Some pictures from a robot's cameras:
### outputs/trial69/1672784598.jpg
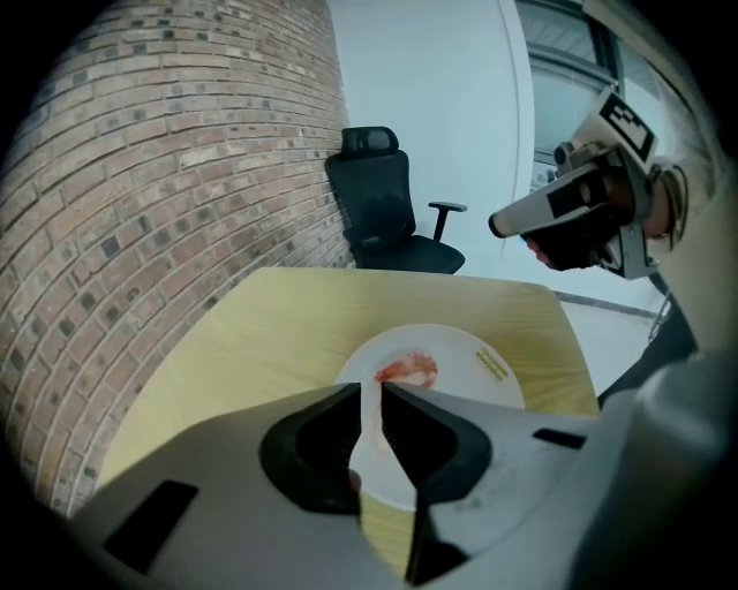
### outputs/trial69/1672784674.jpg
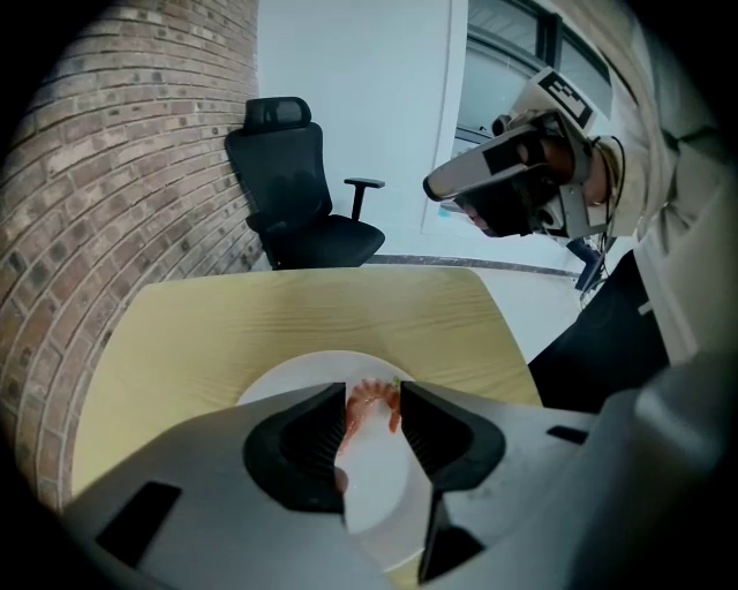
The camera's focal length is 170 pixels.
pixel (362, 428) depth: 3.9 in
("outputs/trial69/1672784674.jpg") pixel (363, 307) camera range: 6.9 in
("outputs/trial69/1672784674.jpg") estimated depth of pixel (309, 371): 4.8 in
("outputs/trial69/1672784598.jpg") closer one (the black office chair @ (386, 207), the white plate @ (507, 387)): The white plate
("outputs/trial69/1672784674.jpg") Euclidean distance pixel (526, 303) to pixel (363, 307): 66.5 in
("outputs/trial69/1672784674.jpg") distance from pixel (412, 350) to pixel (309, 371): 3.4 in
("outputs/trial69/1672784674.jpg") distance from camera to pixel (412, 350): 5.7 in
